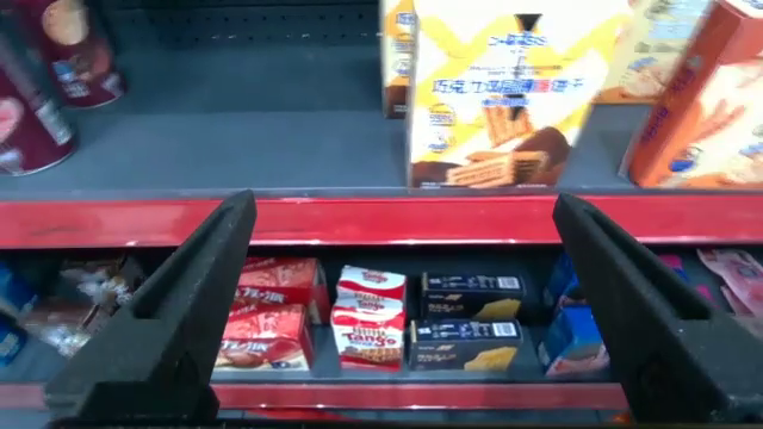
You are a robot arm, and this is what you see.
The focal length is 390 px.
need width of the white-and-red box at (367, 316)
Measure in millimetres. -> 100 millimetres
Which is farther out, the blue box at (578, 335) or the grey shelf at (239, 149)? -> The blue box
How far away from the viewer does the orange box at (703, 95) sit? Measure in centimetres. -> 25.7 centimetres
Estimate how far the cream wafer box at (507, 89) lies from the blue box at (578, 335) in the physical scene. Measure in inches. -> 16.9 inches
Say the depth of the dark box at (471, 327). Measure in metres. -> 0.575 metres
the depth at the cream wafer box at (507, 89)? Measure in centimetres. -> 24.6 centimetres
